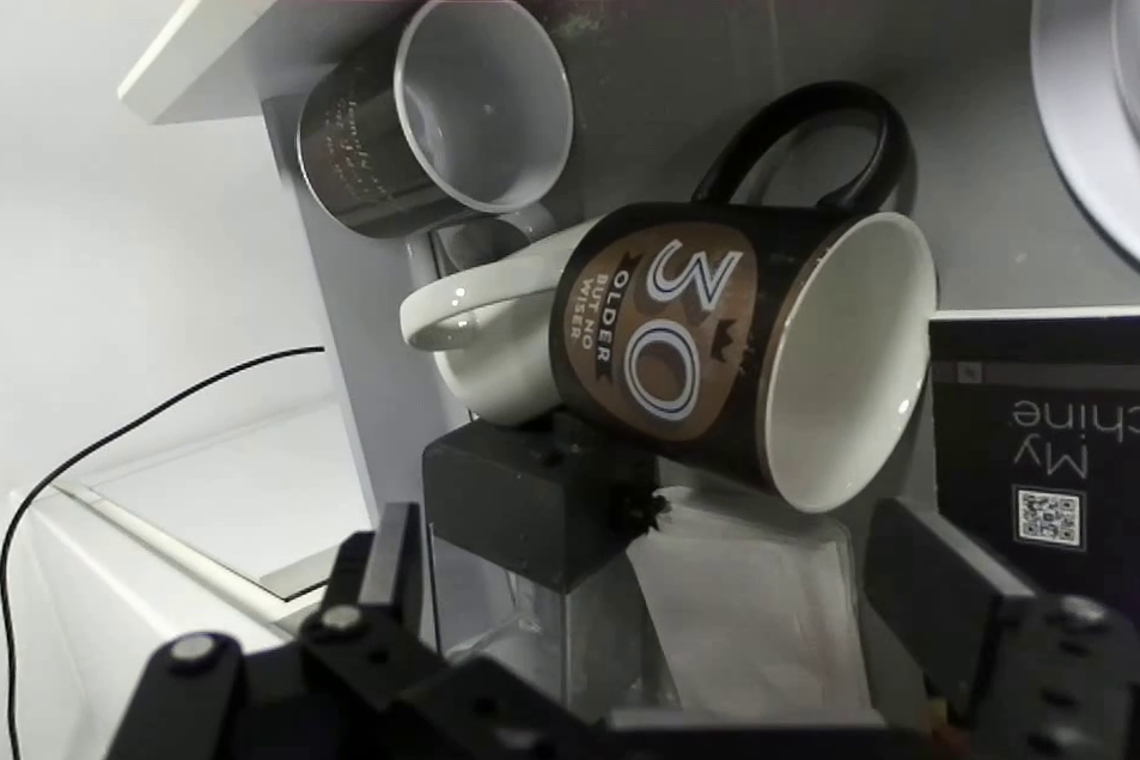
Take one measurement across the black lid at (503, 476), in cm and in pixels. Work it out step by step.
Physical span ≈ 10.1 cm
Opposite edges: (432, 443), (633, 538)
Span in pixels = √((633 − 432)² + (538 − 443)²) = 222 px
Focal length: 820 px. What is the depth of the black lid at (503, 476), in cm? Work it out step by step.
Depth = focal length × physical span / span in pixels = 820 × 10.1 / 222 = 37.3 cm
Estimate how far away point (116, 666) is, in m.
0.638
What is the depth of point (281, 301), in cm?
108.7
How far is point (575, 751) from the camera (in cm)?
8.3
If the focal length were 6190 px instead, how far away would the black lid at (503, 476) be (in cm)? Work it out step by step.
Depth = focal length × physical span / span in pixels = 6190 × 10.1 / 222 = 281.6 cm
